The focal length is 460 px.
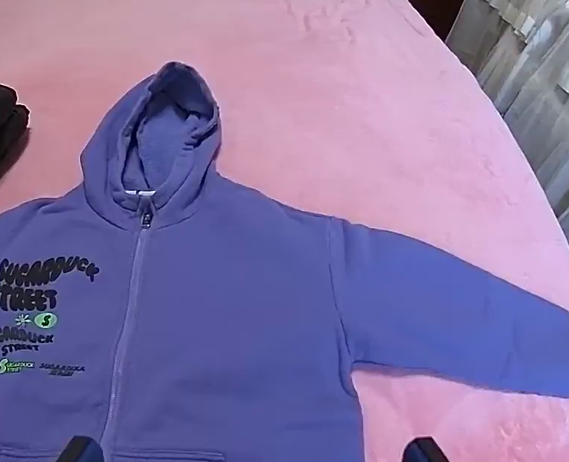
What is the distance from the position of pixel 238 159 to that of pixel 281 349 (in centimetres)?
31.5

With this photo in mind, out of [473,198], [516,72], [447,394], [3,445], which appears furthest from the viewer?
[516,72]

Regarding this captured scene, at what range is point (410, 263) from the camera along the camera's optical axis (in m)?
0.566

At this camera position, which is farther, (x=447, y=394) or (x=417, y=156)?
(x=417, y=156)

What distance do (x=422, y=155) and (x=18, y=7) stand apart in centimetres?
128.7

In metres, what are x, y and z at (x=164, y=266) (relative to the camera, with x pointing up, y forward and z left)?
(-0.041, 0.525, 0.143)

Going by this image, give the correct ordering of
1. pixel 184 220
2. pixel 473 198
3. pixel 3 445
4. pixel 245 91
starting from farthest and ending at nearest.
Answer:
pixel 245 91 > pixel 473 198 > pixel 184 220 > pixel 3 445

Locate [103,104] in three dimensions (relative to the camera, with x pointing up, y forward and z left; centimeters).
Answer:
(24.4, 76.2, 32.2)

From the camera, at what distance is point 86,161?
59.3 cm

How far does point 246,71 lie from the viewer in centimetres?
86.2

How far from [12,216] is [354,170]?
0.500 m

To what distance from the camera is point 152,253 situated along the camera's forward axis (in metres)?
0.537

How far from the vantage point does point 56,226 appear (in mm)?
546

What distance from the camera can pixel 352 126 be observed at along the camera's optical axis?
76.1 cm

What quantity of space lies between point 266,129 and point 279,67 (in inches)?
9.11

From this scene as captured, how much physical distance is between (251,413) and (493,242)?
434 millimetres

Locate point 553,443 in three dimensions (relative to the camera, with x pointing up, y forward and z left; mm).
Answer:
(-234, 428, -329)

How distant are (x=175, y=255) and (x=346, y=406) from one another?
26.6 centimetres

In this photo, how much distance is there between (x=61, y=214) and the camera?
560 mm

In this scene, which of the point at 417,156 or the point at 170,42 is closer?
the point at 417,156

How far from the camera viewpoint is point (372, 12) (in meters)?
1.160

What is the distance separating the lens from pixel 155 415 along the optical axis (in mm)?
406

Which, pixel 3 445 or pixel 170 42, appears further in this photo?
pixel 170 42
